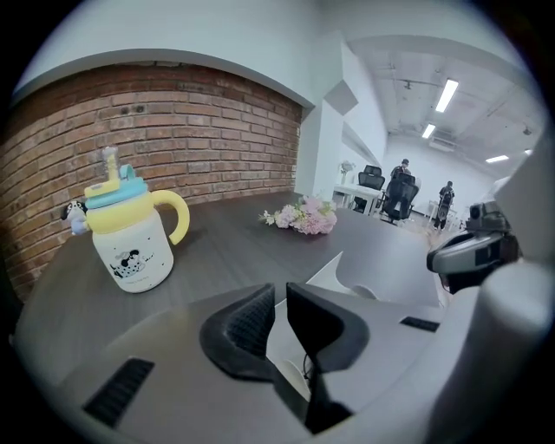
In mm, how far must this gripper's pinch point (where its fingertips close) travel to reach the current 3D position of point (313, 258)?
172

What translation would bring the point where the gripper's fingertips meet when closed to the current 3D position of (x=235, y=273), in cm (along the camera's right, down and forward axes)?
(-8.3, 3.9, 10.4)

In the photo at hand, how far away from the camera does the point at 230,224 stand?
14.81 inches

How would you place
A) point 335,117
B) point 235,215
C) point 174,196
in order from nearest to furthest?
point 174,196, point 235,215, point 335,117

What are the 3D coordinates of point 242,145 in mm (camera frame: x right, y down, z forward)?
(-212, -451, 698)

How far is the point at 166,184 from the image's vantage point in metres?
0.50

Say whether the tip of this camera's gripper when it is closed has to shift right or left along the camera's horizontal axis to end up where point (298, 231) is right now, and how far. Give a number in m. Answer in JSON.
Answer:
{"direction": "right", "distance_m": 0.050}

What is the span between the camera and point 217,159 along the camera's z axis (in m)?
0.63

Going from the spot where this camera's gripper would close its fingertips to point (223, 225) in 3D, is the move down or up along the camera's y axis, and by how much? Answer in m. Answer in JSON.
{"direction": "up", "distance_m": 0.042}

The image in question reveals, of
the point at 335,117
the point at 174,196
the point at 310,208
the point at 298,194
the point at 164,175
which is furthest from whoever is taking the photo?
the point at 335,117

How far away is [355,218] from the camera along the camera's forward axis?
1.693 feet

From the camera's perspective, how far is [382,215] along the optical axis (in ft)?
8.51

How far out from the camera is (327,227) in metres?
0.35

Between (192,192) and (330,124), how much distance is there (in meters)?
1.15

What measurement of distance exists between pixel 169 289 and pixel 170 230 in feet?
0.70

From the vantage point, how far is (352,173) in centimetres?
215.6

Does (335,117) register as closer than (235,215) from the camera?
No

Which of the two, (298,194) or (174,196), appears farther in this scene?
(298,194)

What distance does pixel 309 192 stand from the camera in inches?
41.95

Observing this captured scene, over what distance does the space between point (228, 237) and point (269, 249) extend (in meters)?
0.11

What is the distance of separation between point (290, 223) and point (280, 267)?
5.80 inches

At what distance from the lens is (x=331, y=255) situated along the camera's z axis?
0.916 ft

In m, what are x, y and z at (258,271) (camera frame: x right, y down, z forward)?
(-0.035, 0.091, 0.223)

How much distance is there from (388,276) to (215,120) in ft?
2.98

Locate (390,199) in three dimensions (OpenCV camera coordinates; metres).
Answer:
(2.097, -0.399, 1.988)

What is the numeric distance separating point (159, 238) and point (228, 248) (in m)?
0.14
